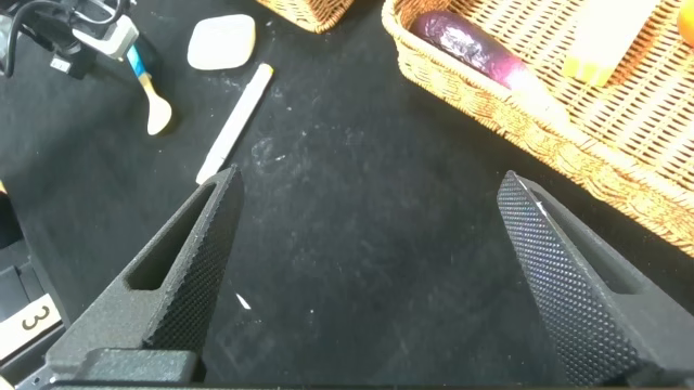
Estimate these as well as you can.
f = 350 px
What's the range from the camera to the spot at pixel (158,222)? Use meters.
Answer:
0.409 m.
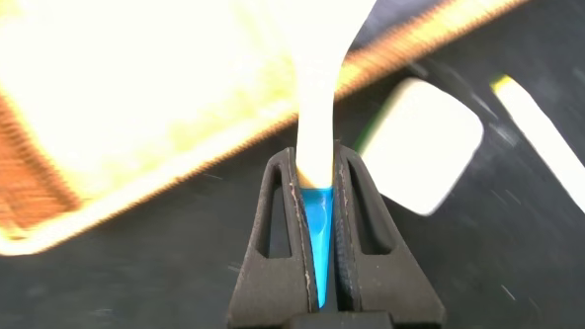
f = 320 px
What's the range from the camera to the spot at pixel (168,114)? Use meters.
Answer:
0.250 m.
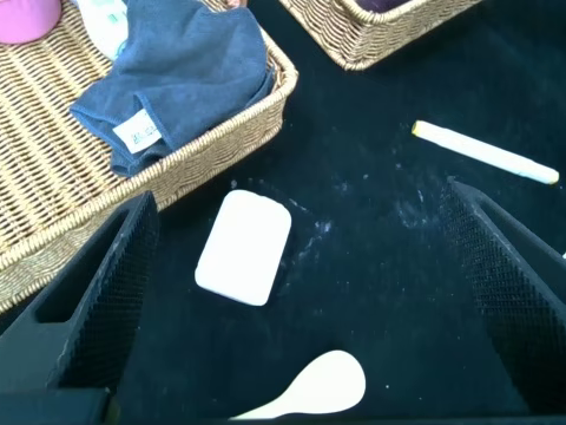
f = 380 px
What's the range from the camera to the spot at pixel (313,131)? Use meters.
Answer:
0.376 m.
